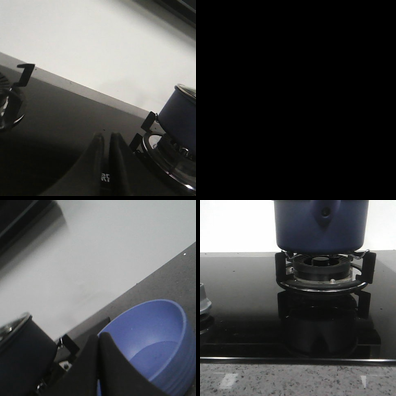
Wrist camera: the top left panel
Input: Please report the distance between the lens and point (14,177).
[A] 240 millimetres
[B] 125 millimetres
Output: A
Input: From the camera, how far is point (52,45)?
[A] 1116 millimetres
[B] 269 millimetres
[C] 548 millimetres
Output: C
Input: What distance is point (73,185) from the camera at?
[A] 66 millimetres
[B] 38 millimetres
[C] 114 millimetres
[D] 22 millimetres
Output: A
